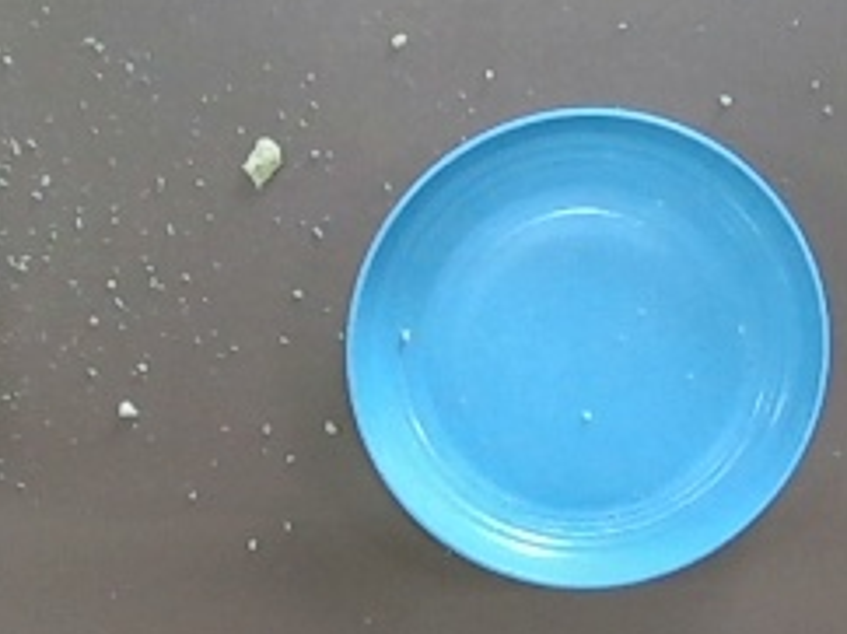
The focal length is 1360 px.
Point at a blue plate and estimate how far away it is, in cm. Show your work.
Pixel: (593, 317)
Edge pixels: (417, 519), (758, 177)
Size in the image = sqrt((758 - 417)**2 + (519 - 177)**2) = 483 px
Physical size ~ 19.8 cm
Depth = focal length * physical size / size in the image = 1360 * 19.8 / 483 = 55.8 cm
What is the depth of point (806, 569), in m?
0.597
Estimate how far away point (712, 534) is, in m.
0.572
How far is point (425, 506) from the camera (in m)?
0.574
